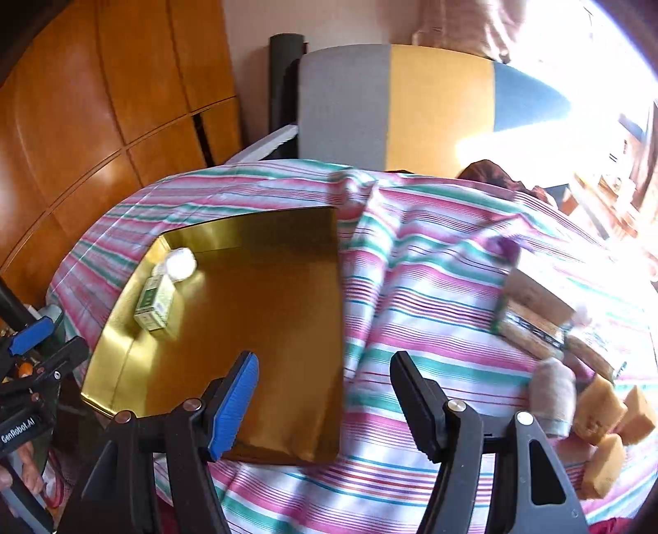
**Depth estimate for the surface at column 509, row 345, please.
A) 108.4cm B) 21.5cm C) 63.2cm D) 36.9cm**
B) 21.5cm

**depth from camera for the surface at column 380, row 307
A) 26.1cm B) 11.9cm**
A) 26.1cm

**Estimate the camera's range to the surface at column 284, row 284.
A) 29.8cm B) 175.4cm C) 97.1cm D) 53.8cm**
A) 29.8cm

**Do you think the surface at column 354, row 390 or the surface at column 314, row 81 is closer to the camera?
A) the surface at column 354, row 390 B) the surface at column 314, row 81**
A) the surface at column 354, row 390

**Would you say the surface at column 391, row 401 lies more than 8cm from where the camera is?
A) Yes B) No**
A) Yes

